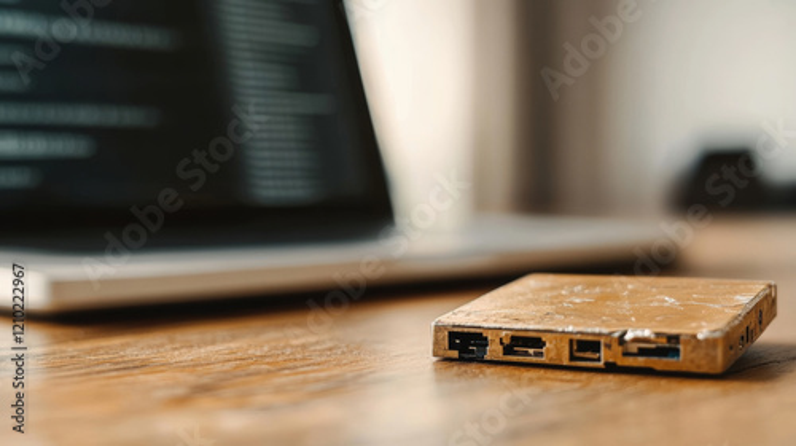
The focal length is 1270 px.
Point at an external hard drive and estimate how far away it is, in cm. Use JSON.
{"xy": [612, 322], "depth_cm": 35.0}
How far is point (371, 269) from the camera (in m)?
0.51
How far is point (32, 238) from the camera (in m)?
0.50
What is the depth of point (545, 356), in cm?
35.2
